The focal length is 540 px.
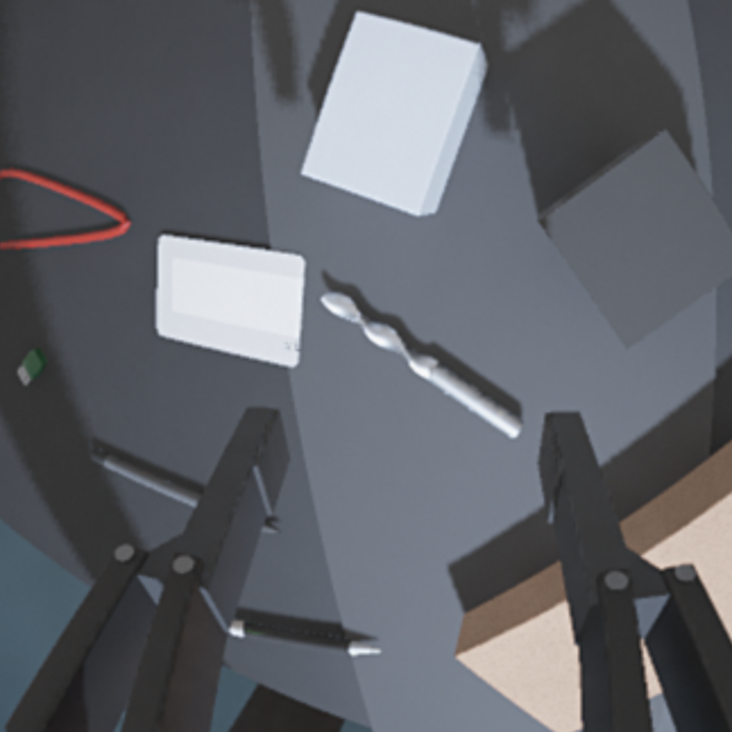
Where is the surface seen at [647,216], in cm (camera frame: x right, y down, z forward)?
(8.9, -4.6, 15.1)

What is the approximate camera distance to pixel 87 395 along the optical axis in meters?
0.326

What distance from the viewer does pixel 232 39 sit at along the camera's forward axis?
0.228 meters

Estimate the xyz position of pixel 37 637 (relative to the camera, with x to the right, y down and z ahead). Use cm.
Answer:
(-40.0, 33.8, 52.7)

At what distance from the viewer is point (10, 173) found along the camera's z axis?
29.4 cm

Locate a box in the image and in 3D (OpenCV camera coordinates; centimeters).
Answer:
[395,112], at (0.9, -9.1, 18.2)

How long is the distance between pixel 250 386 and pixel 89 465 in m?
0.161

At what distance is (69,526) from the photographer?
0.380 meters

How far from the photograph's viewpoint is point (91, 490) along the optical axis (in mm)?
354

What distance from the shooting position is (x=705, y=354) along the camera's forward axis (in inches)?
8.06

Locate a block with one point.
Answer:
[644, 239]

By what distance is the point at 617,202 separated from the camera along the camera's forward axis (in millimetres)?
153

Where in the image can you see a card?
[232, 298]

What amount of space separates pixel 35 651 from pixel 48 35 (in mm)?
626

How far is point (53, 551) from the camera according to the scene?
403mm

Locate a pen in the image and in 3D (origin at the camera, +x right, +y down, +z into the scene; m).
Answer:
(157, 481), at (-0.129, 0.073, 0.317)

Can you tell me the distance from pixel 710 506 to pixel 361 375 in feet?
0.551
